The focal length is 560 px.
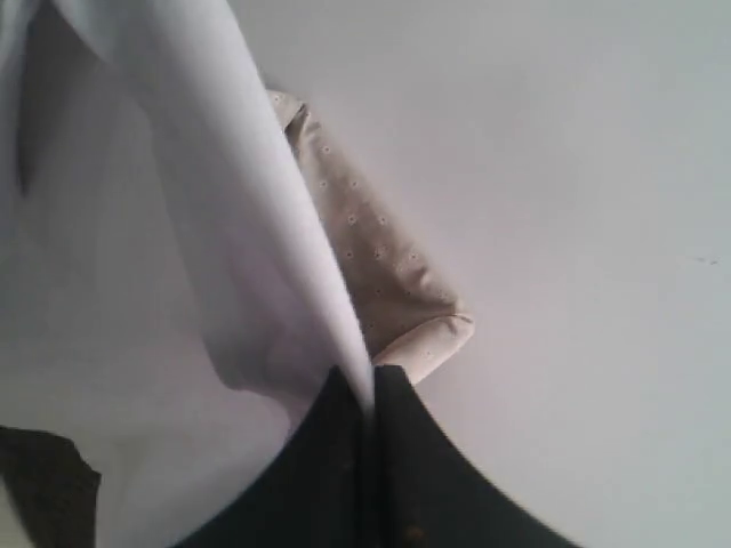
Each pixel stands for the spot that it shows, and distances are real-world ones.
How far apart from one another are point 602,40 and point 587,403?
0.289m

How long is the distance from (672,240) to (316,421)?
0.412 metres

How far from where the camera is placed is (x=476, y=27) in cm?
46.6

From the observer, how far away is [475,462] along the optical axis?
0.534m

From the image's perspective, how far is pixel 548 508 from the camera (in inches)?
19.73

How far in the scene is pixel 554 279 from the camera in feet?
1.551

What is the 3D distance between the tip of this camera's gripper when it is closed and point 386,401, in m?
0.022

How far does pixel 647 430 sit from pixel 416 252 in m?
0.232

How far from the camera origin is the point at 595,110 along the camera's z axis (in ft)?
1.429

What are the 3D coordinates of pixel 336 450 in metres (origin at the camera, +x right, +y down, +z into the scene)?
(-0.004, 0.029, 0.083)

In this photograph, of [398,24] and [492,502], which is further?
[398,24]

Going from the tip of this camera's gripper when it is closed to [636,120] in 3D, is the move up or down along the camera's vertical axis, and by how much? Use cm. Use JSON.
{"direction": "up", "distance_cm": 13.2}

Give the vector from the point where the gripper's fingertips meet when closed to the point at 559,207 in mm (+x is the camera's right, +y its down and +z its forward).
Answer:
(159, -71, 342)

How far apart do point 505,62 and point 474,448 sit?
34.7 cm

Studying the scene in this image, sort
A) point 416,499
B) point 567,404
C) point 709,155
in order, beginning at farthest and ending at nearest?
1. point 567,404
2. point 709,155
3. point 416,499

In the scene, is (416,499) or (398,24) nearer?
(416,499)

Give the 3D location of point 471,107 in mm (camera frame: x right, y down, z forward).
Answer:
(93, -123, 482)

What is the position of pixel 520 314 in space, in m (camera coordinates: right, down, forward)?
(0.137, 0.054, 0.492)

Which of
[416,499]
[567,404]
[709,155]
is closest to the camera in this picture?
[416,499]

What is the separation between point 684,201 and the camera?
41.8cm

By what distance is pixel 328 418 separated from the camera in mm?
93

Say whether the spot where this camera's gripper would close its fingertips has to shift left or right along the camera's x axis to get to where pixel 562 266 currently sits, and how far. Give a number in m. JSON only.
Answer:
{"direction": "right", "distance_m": 0.164}

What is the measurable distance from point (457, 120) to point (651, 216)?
6.80 inches

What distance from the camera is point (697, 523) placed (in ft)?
1.425

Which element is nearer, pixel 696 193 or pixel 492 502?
pixel 492 502

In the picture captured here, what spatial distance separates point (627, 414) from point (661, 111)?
0.780ft

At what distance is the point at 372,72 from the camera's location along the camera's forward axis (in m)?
0.521
